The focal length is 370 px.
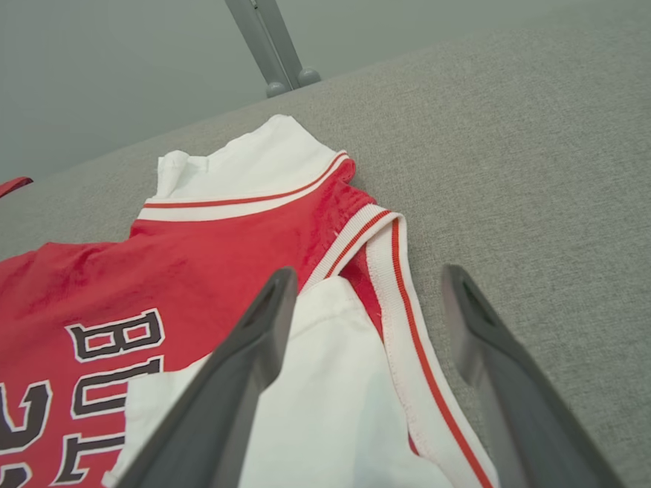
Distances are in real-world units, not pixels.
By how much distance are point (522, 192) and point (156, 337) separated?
0.219 metres

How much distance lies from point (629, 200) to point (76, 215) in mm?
409

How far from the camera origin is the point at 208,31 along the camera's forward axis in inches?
22.32

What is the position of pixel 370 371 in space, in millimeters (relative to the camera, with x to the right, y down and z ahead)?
(19, 55, 153)

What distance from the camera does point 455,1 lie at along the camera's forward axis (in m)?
0.542

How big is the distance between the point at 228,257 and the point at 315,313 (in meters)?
0.077

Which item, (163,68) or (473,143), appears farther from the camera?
(163,68)

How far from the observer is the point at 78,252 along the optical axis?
25.4cm

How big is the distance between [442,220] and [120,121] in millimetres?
663

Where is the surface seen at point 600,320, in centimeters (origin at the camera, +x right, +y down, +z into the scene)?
(11.9, 3.3, 14.6)

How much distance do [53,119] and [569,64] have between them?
77.0 centimetres

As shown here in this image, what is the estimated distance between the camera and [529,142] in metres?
0.216

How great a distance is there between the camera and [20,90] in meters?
0.620

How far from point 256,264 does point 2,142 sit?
2.443 ft

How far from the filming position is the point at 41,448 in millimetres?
194

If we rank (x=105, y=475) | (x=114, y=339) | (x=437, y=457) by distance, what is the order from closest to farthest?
(x=437, y=457)
(x=105, y=475)
(x=114, y=339)

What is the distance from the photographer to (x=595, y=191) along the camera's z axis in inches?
7.15

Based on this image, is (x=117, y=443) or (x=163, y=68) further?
(x=163, y=68)

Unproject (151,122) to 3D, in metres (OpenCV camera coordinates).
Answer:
(-0.305, -0.215, 0.669)

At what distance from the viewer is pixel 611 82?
229 millimetres

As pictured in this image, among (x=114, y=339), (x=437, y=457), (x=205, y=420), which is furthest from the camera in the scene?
(x=114, y=339)

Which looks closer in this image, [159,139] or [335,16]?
[159,139]

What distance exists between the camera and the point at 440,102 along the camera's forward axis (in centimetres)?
26.8
